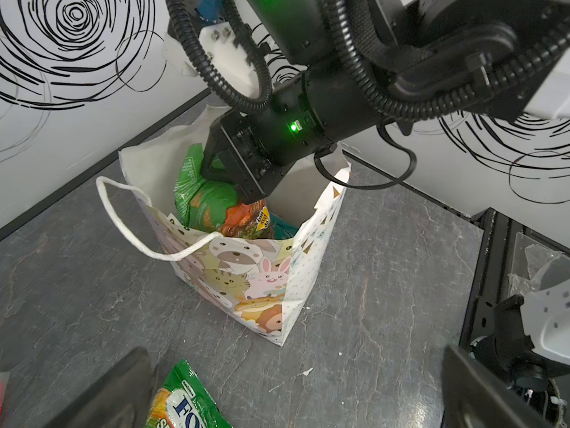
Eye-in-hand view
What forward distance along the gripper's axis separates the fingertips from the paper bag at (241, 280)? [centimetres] 17.9
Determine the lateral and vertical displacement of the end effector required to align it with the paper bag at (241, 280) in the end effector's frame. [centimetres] 5.8 left; 14.0 down
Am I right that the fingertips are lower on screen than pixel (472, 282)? yes
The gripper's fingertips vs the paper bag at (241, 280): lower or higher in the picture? lower
